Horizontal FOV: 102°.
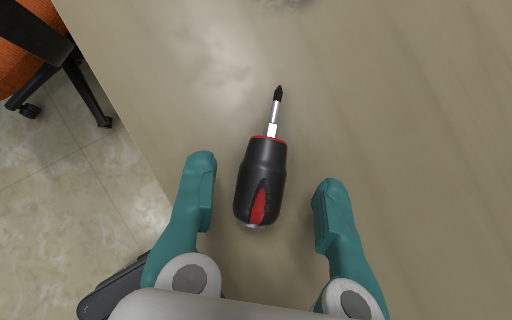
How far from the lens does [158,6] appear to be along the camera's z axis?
0.147 meters

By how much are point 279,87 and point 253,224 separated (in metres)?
0.093

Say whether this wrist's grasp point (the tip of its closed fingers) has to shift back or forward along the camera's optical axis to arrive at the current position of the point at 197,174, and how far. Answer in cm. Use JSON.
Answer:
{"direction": "back", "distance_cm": 2.3}

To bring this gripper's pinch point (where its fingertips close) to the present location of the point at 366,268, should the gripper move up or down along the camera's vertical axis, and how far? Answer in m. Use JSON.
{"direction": "down", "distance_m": 0.029}

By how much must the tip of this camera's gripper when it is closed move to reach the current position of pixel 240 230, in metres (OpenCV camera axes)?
(-0.017, 0.039, 0.027)

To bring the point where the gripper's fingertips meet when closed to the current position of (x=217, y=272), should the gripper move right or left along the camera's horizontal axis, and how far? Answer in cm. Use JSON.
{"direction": "left", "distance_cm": 1.8}

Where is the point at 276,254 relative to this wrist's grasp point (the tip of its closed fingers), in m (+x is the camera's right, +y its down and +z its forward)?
(0.009, 0.057, 0.029)

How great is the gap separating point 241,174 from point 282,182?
0.026 m

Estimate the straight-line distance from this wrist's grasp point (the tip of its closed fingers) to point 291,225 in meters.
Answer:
0.051

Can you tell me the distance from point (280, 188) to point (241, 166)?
0.091ft

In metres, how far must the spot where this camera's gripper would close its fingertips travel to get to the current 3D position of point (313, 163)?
0.050

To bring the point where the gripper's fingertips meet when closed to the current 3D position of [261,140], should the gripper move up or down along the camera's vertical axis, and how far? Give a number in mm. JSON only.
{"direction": "up", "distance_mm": 24}

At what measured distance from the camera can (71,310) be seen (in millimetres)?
840

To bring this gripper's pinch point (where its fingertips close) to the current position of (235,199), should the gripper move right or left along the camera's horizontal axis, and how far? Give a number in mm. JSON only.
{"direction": "left", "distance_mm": 19}

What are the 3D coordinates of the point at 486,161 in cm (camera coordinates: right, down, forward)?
(18.8, 0.1, 16.9)

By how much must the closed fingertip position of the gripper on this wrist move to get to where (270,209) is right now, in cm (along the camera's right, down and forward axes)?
(0.2, 1.7, -0.1)

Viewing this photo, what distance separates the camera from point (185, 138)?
0.481 ft

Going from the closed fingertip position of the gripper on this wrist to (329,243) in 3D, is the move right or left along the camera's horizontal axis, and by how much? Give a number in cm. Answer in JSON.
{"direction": "right", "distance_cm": 2.6}

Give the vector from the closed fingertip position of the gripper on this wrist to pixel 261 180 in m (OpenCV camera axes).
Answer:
(-0.003, 0.000, -0.001)

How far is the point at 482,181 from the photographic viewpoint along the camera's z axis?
168 millimetres
